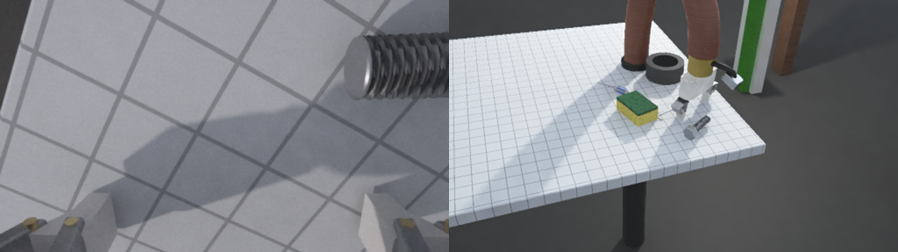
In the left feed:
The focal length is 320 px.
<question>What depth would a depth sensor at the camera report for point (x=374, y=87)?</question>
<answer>Estimated at 3.6in.</answer>
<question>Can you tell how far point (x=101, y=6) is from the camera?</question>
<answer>4.1in.</answer>
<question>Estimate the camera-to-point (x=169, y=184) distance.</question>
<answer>I'd say 5.3in.</answer>
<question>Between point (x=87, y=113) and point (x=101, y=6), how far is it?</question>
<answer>It comes to 1.6in.</answer>
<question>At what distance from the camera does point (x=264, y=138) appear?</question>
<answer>Looks like 4.9in.</answer>
